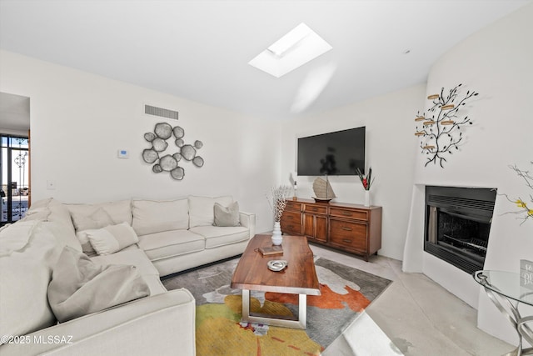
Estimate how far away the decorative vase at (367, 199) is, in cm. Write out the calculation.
Edge pixels: (367, 190), (367, 206)
Physical size ~ 25.6 cm
Size in the image = 206 - 190 = 16 px
Focal length ~ 210 px
Distance = focal length * physical size / size in the image = 210 * 25.6 / 16 = 336.0 cm
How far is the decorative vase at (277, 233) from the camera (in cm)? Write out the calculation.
Edge pixels: (277, 221), (276, 245)
Physical size ~ 27.2 cm
Size in the image = sqrt((277 - 276)**2 + (245 - 221)**2) = 24 px
Distance = focal length * physical size / size in the image = 210 * 27.2 / 24 = 238.0 cm
